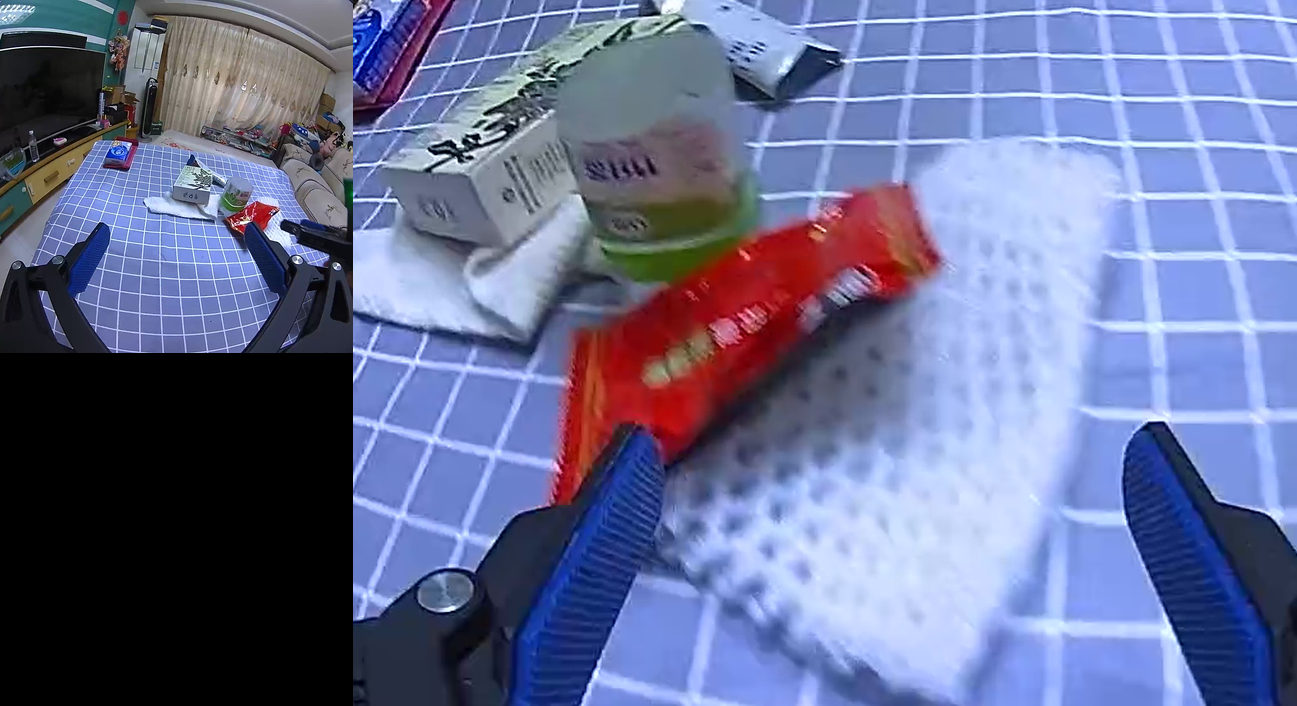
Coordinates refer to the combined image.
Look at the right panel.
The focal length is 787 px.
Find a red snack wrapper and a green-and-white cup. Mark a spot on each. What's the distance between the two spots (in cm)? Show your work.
Red snack wrapper: pixel (759, 310), depth ≈ 16.8 cm
Green-and-white cup: pixel (656, 171), depth ≈ 19.4 cm
Offset across the image ≈ 4.5 cm
Depth offset = 19.4 - 16.8 = 2.6 cm
Straight-line distance = √(offset across the image² + depth offset²) = √(4.5² + 2.6²) = 5.2 cm
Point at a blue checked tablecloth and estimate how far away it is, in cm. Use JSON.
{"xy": [1218, 120], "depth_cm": 26.5}
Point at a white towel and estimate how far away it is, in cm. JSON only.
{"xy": [453, 284], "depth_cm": 24.6}
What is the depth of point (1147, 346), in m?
0.20
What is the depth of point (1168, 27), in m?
0.30
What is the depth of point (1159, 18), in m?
0.31
